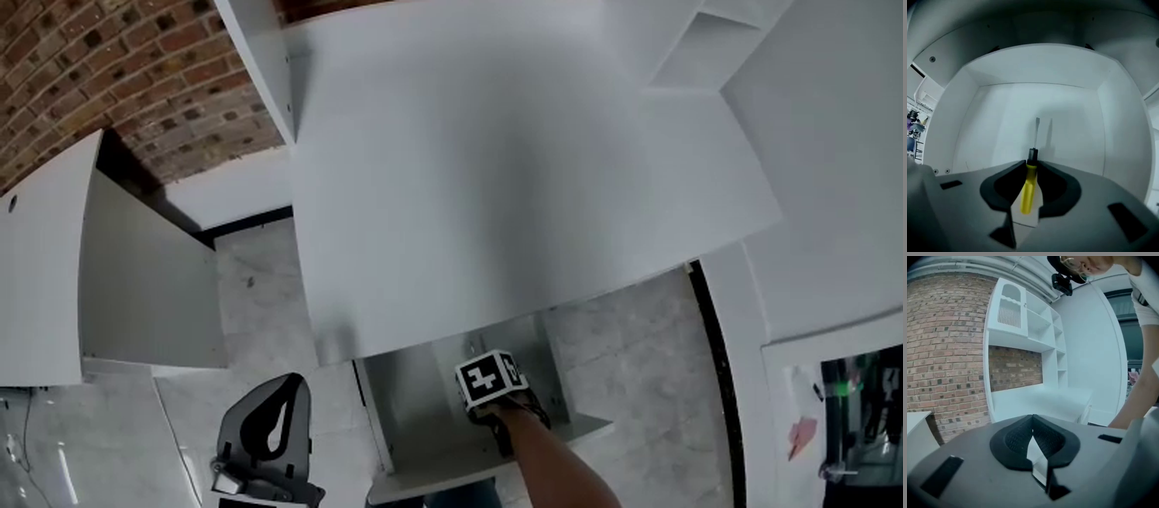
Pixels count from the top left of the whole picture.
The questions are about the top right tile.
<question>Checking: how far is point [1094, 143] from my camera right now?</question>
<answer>0.096 m.</answer>
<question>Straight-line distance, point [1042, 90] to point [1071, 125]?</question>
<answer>0.081 m.</answer>
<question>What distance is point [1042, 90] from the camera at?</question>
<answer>0.129 m.</answer>
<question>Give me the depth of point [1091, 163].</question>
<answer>0.088 m.</answer>
